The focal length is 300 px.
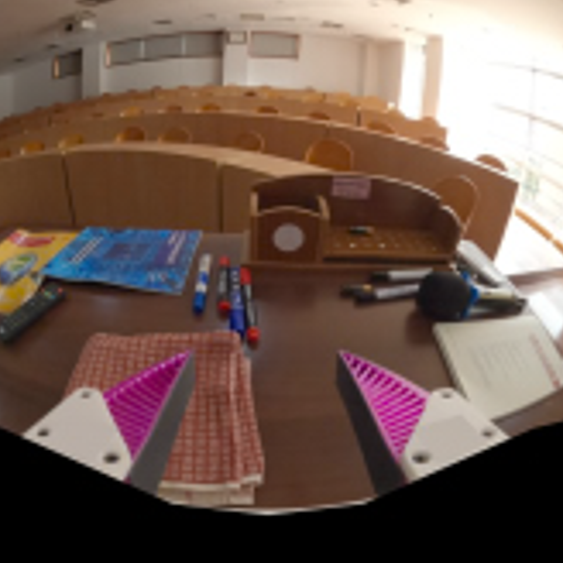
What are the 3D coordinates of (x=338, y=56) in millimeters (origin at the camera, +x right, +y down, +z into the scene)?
(1420, -5193, 5501)

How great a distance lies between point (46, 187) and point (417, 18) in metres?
5.14

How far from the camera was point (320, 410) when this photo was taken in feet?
1.00

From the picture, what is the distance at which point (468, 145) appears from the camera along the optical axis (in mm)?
4202

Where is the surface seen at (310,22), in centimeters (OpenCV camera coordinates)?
(63.4, -483.5, 407.0)

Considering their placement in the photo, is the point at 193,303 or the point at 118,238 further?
the point at 118,238

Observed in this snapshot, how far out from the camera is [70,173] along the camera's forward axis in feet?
6.78

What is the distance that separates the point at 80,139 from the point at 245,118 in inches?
81.74

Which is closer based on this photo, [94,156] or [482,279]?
[482,279]

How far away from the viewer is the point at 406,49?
4.42 meters

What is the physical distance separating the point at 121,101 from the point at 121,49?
231.9cm

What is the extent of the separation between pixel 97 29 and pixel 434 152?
5.68 m

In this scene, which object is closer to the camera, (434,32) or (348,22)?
(434,32)

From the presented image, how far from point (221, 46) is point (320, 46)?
2352 mm

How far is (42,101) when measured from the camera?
4658 millimetres

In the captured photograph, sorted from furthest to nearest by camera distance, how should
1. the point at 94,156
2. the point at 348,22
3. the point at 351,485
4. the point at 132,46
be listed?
1. the point at 132,46
2. the point at 348,22
3. the point at 94,156
4. the point at 351,485

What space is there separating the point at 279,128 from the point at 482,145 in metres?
3.83

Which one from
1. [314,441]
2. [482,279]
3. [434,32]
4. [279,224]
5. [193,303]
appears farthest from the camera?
[434,32]

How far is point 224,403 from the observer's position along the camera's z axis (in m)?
0.28

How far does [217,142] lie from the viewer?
292.2 centimetres

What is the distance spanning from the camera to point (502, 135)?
3.42m

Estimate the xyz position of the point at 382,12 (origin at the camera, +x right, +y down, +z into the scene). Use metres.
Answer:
(1.525, -3.699, 2.717)

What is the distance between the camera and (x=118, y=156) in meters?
1.95
